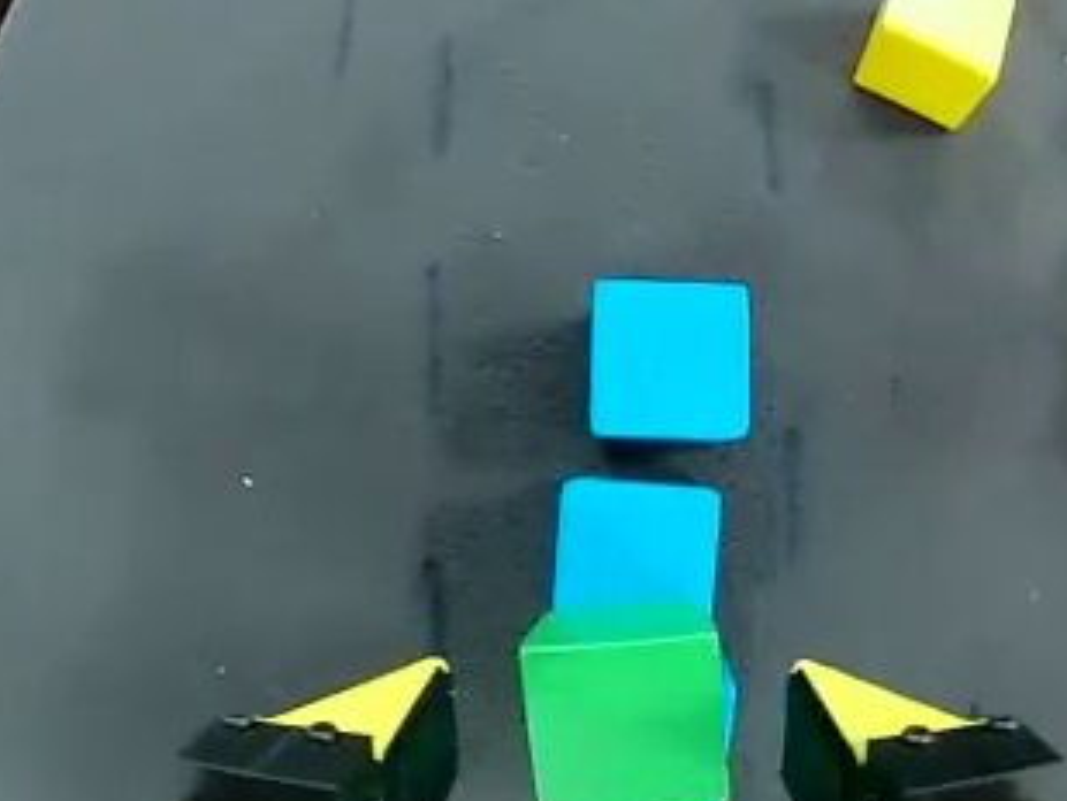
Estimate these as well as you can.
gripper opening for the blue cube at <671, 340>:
3 centimetres.
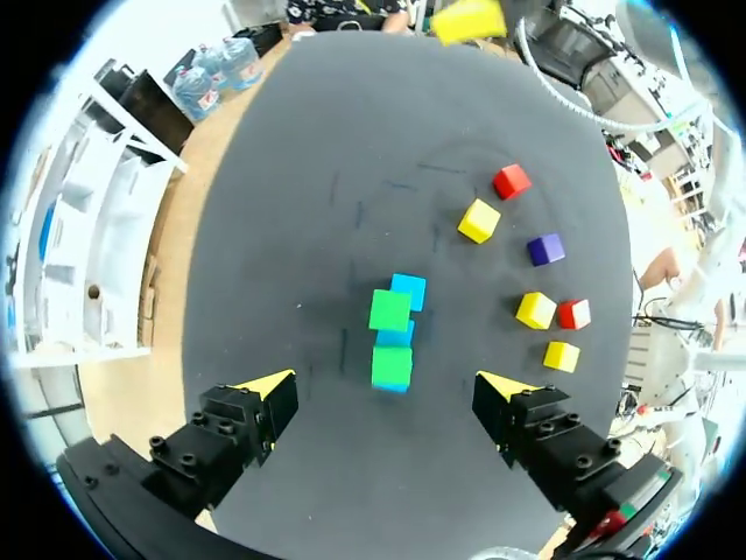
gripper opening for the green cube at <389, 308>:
3 centimetres.
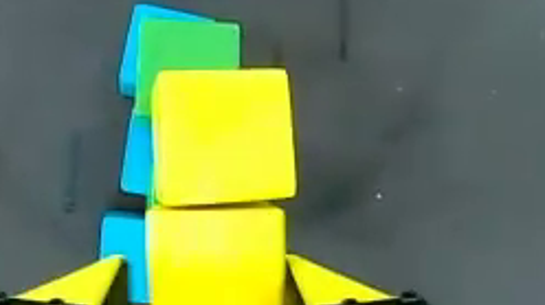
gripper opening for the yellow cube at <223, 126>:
3 centimetres.
